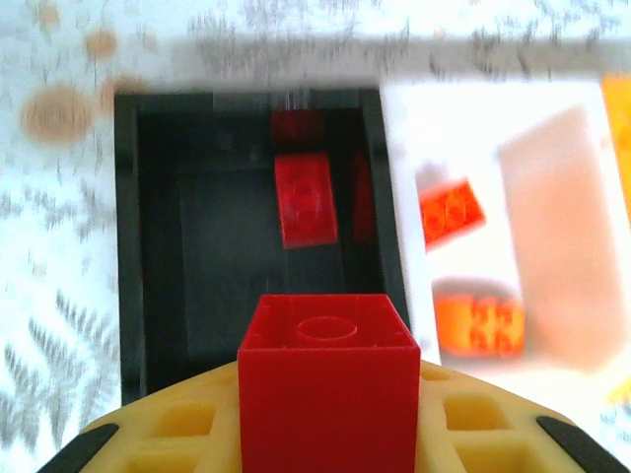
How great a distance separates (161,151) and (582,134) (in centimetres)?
22.3

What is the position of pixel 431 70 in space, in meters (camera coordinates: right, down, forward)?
(0.081, -0.121, 0.276)

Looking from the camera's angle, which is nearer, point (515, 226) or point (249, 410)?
point (249, 410)

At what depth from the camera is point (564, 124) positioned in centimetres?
21.1

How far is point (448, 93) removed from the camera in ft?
0.903

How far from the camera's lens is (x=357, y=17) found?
0.274 m

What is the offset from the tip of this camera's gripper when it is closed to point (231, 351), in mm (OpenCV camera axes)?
(-54, 33, 133)

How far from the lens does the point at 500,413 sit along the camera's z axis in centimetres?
6.4

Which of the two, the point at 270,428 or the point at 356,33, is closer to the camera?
the point at 270,428

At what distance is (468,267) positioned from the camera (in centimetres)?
25.7

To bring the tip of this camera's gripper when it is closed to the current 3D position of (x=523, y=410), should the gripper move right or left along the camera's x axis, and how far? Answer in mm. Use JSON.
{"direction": "right", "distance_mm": 33}

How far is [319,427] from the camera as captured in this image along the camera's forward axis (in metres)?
0.063

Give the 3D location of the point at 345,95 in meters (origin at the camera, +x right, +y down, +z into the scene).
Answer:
(0.012, -0.066, 0.178)

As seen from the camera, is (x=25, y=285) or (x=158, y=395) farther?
(x=25, y=285)

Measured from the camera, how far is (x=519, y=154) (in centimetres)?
25.0

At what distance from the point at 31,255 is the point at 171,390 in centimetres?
20.4

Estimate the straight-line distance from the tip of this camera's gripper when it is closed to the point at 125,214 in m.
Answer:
0.113

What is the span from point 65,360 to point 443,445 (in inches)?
9.17

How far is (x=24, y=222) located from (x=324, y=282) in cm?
18.3

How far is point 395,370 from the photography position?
61 mm

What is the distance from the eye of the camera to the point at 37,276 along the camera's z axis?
0.222 m

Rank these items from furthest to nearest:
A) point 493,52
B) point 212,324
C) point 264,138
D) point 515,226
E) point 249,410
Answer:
point 493,52 → point 515,226 → point 212,324 → point 264,138 → point 249,410

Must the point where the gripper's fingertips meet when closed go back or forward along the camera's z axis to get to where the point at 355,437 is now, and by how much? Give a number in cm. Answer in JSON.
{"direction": "back", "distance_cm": 3.0}

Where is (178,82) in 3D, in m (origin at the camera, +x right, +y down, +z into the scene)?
(-0.092, -0.101, 0.250)

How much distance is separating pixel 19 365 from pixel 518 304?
308 mm

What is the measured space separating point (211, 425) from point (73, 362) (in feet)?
0.642

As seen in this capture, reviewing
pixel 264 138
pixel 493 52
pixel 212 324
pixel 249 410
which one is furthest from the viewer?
pixel 493 52
